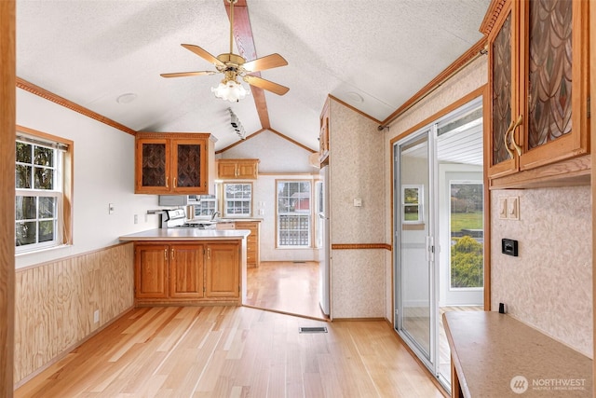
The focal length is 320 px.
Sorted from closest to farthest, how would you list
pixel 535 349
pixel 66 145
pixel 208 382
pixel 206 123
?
pixel 535 349 → pixel 208 382 → pixel 66 145 → pixel 206 123

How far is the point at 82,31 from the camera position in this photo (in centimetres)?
226

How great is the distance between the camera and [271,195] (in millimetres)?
7727

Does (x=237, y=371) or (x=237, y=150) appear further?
(x=237, y=150)

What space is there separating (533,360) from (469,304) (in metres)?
3.58

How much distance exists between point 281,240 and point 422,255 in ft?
16.7

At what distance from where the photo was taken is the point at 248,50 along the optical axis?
3.49 m

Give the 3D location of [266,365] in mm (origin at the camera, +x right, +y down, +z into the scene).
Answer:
(-268, 1431, 2768)

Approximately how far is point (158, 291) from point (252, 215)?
11.7 ft

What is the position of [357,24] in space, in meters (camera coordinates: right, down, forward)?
(0.42, -1.24, 2.29)

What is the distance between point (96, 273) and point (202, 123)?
9.44 ft

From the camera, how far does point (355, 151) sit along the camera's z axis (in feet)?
12.5

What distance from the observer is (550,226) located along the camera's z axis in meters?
1.36

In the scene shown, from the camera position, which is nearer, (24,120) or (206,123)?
(24,120)

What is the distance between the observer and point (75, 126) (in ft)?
10.5

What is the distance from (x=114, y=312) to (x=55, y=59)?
2.77m

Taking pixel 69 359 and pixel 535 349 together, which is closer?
pixel 535 349

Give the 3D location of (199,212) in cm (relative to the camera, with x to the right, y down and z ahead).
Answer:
(-229, 33, 753)

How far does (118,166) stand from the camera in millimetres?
4074

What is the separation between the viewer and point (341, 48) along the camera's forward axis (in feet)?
8.78

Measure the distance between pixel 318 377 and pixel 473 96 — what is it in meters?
2.35

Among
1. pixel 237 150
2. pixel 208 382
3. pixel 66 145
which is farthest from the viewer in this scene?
pixel 237 150

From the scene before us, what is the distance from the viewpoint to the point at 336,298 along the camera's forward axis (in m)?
3.75
